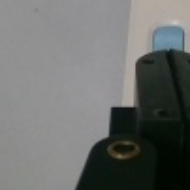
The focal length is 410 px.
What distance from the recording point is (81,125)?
17.8cm

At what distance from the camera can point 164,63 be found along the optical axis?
0.10 metres

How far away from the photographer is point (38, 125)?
0.18m

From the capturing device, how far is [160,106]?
78 millimetres

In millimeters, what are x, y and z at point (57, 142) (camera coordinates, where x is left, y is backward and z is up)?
(16, -180, -20)

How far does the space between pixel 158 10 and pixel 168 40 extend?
0.043 ft

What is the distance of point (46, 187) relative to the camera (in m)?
0.18

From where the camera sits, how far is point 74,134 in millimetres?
178

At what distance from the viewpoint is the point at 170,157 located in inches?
2.96

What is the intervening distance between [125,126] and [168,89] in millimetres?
12

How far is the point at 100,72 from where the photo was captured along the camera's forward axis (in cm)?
18.2

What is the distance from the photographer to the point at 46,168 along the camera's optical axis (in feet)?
0.58

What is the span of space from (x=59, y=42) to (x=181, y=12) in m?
0.07

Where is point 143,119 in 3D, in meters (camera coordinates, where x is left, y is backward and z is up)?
(-0.009, -0.074, -0.004)

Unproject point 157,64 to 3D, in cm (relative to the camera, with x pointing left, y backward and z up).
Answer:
(-1.5, -9.4, 0.7)

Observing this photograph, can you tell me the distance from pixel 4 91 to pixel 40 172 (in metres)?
0.04
